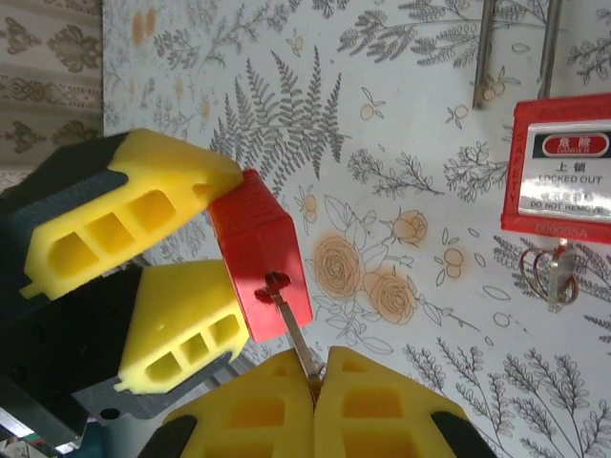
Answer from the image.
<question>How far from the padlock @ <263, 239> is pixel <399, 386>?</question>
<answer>Approx. 0.048 m</answer>
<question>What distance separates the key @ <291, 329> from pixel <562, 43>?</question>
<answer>Approx. 0.138 m</answer>
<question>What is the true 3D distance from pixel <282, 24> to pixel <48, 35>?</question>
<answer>Approx. 0.507 m</answer>
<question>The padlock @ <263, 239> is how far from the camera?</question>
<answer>Approx. 0.098 m</answer>
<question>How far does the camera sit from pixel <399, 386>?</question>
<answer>Approx. 0.072 m</answer>
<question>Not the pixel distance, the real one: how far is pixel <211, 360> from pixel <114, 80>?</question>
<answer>Approx. 0.507 m</answer>
